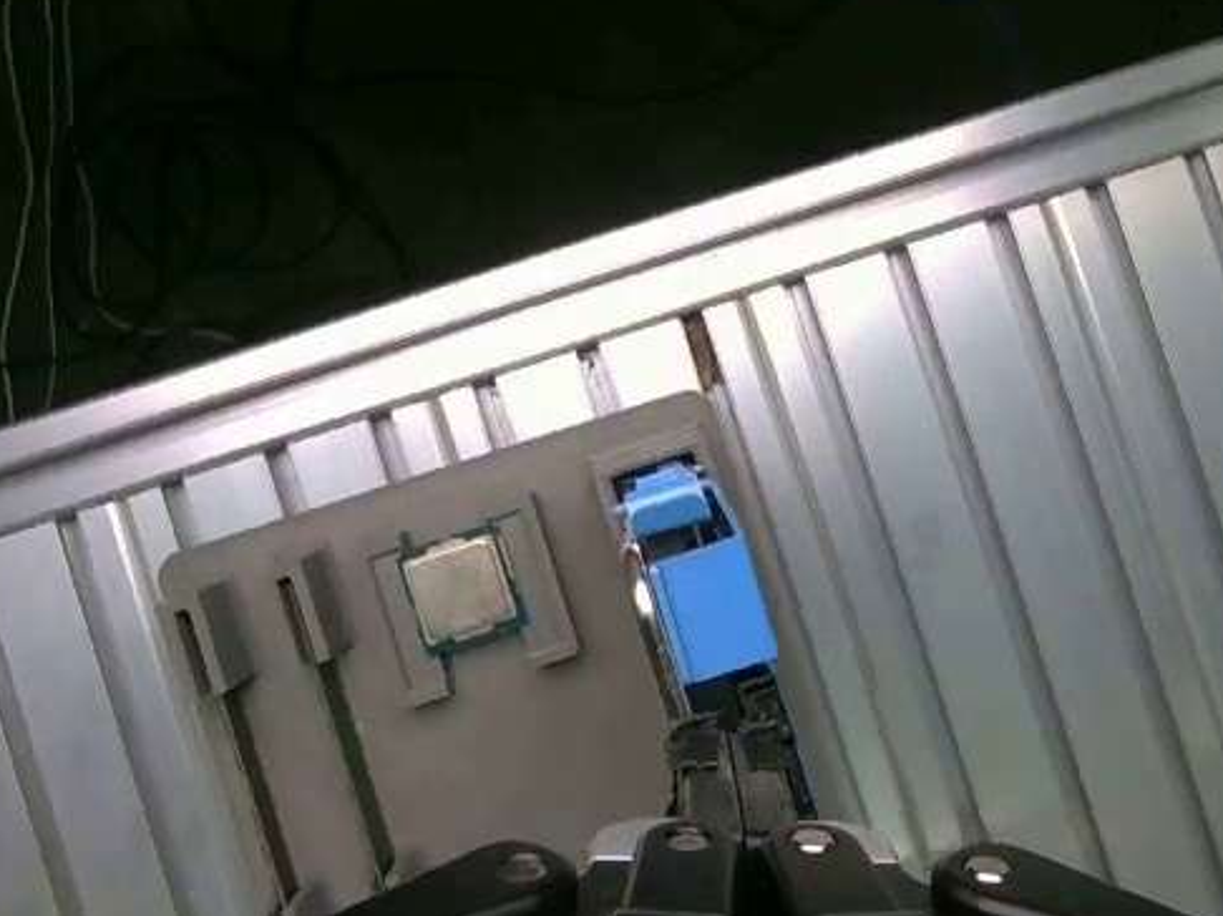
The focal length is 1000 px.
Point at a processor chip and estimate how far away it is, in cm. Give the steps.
Pixel: (459, 582)
Endpoints: (445, 541), (475, 637)
Size in the image = sqrt((475 - 445)**2 + (637 - 541)**2) = 101 px
Physical size ~ 3.5 cm
Distance = focal length * physical size / size in the image = 1000 * 3.5 / 101 = 34.7 cm
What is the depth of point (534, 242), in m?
1.194
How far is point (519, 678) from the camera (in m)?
0.350
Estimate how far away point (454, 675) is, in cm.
35.0
